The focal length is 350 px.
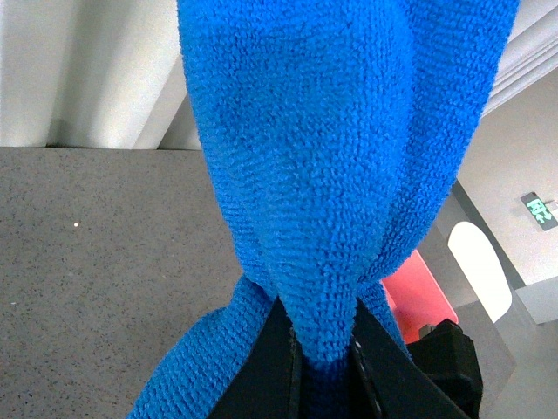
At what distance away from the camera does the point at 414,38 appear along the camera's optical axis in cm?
8.6

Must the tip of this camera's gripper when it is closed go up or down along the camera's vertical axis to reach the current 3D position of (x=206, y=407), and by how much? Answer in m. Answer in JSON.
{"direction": "down", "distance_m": 0.028}

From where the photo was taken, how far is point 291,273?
73 mm

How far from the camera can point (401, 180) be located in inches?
3.36

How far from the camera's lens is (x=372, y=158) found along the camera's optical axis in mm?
75

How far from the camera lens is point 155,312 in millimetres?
444

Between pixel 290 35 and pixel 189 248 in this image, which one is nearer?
pixel 290 35

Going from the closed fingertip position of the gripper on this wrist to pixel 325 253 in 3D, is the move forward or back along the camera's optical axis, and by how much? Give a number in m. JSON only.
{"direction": "back", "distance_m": 0.030}

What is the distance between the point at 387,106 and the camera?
0.08 metres

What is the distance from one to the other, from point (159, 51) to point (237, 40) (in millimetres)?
365

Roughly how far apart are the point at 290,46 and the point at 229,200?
42 millimetres

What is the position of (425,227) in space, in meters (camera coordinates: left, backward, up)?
(-0.039, -0.091, -0.003)

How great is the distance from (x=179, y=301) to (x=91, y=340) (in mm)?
114

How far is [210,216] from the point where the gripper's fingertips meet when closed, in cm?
49.4

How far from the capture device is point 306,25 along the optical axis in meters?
0.08

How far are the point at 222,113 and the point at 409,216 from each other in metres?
0.05

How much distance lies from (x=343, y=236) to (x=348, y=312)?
0.053 ft

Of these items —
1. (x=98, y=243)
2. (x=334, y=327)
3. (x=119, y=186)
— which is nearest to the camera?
(x=334, y=327)

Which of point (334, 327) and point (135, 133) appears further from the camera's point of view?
point (135, 133)

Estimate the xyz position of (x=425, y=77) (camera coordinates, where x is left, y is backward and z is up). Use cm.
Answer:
(-3.6, -8.6, 3.4)

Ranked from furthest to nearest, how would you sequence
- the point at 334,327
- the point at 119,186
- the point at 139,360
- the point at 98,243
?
the point at 119,186, the point at 98,243, the point at 139,360, the point at 334,327

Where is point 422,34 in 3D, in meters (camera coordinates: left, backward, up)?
(-0.036, -0.085, 0.045)

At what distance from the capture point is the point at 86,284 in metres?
0.41

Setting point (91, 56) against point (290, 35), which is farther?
point (91, 56)

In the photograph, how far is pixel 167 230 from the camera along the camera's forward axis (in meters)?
0.52

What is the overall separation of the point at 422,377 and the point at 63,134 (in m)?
0.57

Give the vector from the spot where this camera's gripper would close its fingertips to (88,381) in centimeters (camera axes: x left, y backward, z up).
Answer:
(21.0, -26.3, -15.5)
